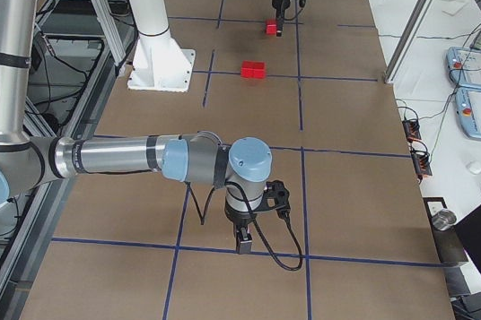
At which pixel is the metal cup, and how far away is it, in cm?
(442, 220), 108.7 cm
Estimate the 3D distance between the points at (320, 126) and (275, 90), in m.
0.257
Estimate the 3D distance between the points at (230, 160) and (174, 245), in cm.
55.5
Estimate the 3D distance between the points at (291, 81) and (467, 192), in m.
0.815
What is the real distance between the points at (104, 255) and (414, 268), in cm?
93.1
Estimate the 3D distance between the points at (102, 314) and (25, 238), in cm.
119.6
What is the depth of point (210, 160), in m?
0.581
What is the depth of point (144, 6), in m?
1.181
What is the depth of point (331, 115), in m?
1.342
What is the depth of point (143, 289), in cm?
95.4
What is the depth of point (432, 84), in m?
1.593
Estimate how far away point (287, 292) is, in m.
0.949
